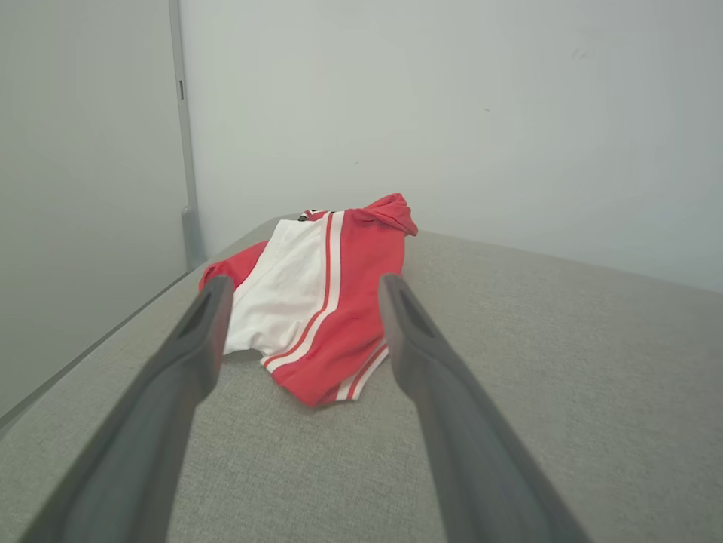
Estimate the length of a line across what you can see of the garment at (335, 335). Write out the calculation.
Real size ≈ 15.8 cm
Edge pixels: (297, 220), (357, 399)
Apparent size = √((357 - 297)² + (399 - 220)²) = 189 px
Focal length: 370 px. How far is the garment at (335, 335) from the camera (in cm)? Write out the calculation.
Depth = focal length · real size / apparent size = 370 · 15.8 / 189 = 30.9 cm
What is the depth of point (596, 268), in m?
0.44
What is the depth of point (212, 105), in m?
0.78
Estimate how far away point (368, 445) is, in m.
0.24
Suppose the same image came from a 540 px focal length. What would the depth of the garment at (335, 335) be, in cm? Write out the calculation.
Depth = focal length · real size / apparent size = 540 · 15.8 / 189 = 45.1 cm
